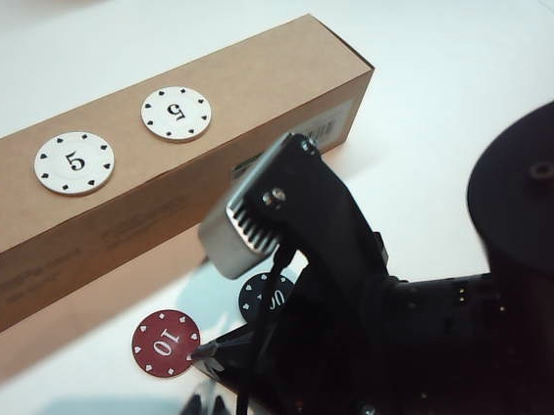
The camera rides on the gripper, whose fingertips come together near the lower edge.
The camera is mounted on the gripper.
- How much farther forward along the approach axis is the box @ (15, 245) than the fingertips?
- roughly 0.112 metres
- The white chip @ (75, 161): nearer than 0.095 metres to the end effector's fingertips? Yes or no?
- no
- What's the horizontal offset of the box @ (15, 245) from the tool tip in this view?
- left: 0.099 metres
